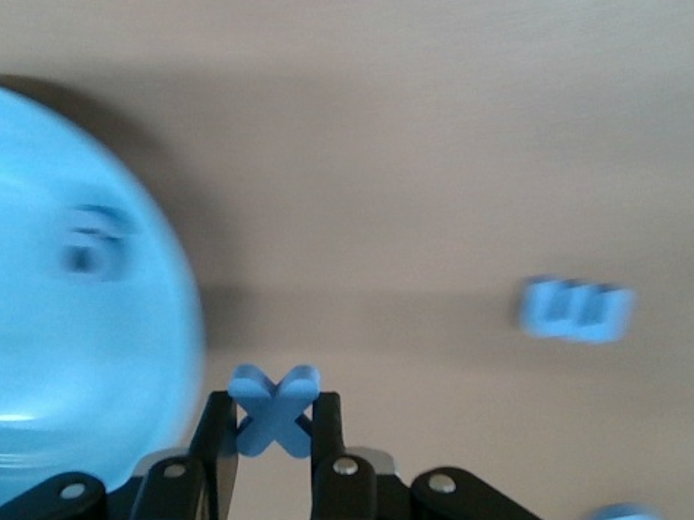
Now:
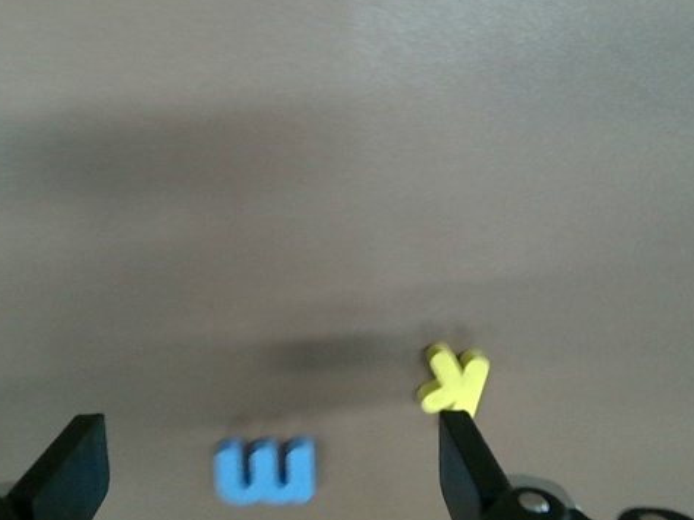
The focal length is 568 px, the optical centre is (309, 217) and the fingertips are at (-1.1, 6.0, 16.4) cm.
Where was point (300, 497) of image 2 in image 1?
[600, 338]
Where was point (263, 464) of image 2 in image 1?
[577, 302]
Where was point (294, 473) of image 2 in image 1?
[608, 313]
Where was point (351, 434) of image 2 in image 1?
[663, 287]
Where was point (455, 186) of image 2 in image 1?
out of view
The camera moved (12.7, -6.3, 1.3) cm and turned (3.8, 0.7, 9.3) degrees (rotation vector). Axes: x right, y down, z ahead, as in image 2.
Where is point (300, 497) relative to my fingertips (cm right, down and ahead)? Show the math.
Match in image 1: (600, 338)
Lens distortion: small
Without the rotation = (600, 338) rotated by (-3.8, -0.7, -9.3) degrees = (614, 328)
Shift in x = 614 − 300 = 314 px
Pixels from centre = 614 − 309 = 305 px
Depth = (focal length × move right − pixels from centre × move ahead) ÷ shift = (568 × 12.7 − 305 × 1.3) ÷ 314 = (7213.6 − 396.5) ÷ 314 = 6817.1 ÷ 314 = 21.7 cm
Right of the camera = (x − centre x) × depth ÷ focal length = (300 − 309) × 21.7 ÷ 568 = -0.3 cm
Down from the camera = (y − centre y) × depth ÷ focal length = (497 − 217) × 21.7 ÷ 568 = 10.7 cm
From the fingertips = (right, down, depth) − fingertips = (-0.3, 10.7, 21.7) − (-1.1, 6.0, 16.4) = (0.8, 4.7, 5.3) cm
Would closing now pinch that exact spot? no
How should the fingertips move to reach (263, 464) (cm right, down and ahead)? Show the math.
Match in image 1: (577, 302)
Lens distortion: small
Without the rotation = (577, 302) rotated by (-3.8, -0.7, -9.3) degrees = (584, 296)
Shift in x = 584 − 263 = 321 px
Pixels from centre = 584 − 309 = 275 px
Depth = (focal length × move right − pixels from centre × move ahead) ÷ shift = (568 × 12.7 − 275 × 1.3) ÷ 321 = (7213.6 − 357.5) ÷ 321 = 6856.1 ÷ 321 = 21.4 cm
Right of the camera ≈ -1.8 cm
Down from the camera ≈ 9.4 cm
From the fingertips = (right, down, depth) − fingertips = (-1.8, 9.4, 21.4) − (-1.1, 6.0, 16.4) = (-0.7, 3.4, 5.0) cm
Would closing now pinch that exact spot? no
